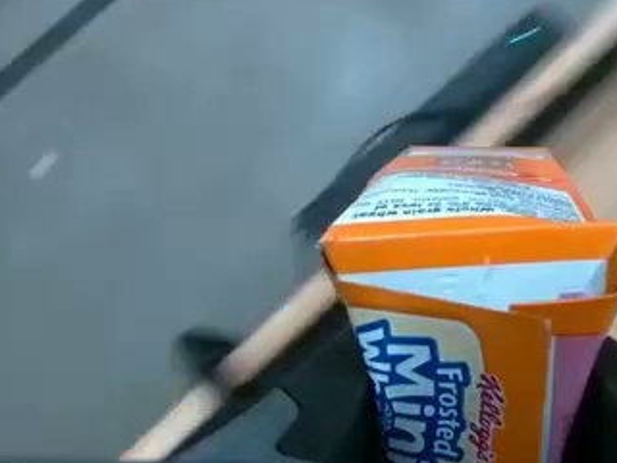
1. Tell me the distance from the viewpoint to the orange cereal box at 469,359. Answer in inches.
About 2.7 inches.
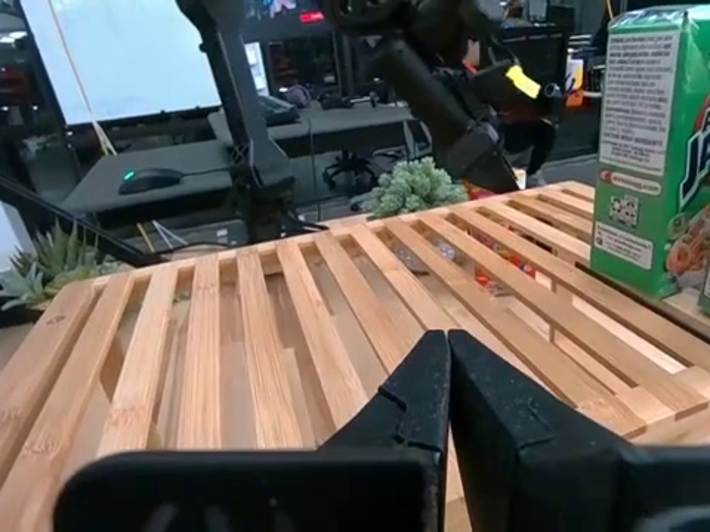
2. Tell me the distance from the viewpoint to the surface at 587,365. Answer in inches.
About 7.2 inches.
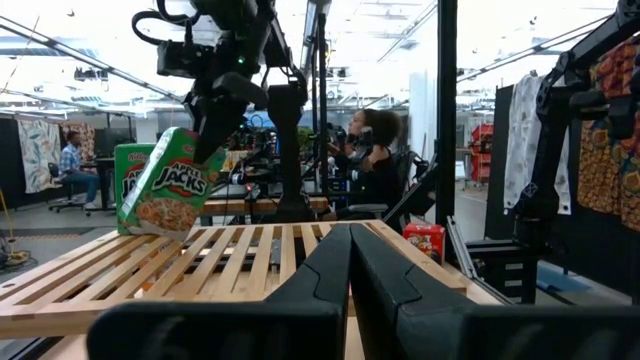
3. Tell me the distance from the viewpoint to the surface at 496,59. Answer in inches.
About 174.8 inches.
